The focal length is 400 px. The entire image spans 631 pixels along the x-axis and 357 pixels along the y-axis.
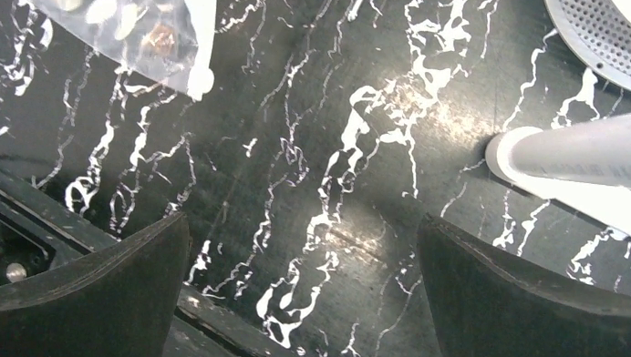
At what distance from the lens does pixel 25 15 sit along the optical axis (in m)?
0.36

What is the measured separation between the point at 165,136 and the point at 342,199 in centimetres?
16.0

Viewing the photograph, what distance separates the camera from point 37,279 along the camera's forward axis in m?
0.08

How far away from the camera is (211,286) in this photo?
0.33 meters

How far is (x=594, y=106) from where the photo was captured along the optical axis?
10.57 inches

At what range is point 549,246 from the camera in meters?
0.28

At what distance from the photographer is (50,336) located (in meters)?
0.07

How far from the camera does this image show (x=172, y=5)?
32.6 centimetres

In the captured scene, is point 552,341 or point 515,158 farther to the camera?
point 515,158

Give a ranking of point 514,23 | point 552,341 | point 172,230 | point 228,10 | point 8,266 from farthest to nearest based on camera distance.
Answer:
point 8,266, point 228,10, point 514,23, point 172,230, point 552,341

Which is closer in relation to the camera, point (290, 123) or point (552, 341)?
point (552, 341)

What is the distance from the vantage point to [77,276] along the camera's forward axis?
0.278 ft

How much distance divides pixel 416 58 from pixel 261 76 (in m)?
0.12

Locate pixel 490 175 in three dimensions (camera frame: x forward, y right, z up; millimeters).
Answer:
(284, 124, 2)

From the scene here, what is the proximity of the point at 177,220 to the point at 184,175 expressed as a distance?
206 mm

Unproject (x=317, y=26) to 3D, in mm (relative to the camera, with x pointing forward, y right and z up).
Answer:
(303, 1, 117)

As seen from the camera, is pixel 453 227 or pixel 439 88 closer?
pixel 453 227

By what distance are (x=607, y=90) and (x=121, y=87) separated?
37.4 centimetres

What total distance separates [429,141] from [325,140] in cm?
7.8

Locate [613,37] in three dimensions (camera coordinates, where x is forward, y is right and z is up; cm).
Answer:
(26.1, 19.7, 9.3)

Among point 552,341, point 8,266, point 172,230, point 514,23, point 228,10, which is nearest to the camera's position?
point 552,341

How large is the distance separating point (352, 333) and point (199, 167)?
182 millimetres

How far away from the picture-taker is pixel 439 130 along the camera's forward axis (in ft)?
0.95
